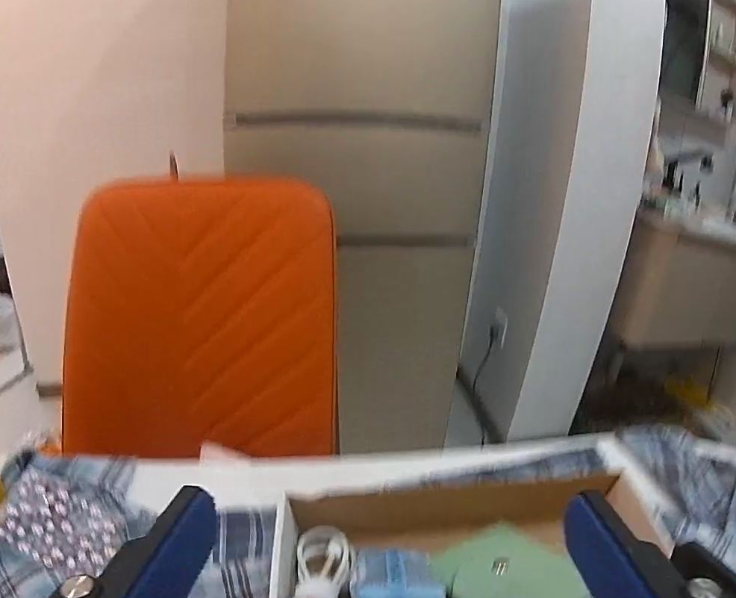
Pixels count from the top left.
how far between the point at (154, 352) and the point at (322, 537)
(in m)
About 0.352 m.
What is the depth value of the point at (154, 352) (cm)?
About 50.6 cm.
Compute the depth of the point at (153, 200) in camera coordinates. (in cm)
About 48.2 cm.
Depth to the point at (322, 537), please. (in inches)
About 9.9 in.
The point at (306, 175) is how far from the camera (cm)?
About 84.7 cm.
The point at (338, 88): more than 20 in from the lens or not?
Yes.
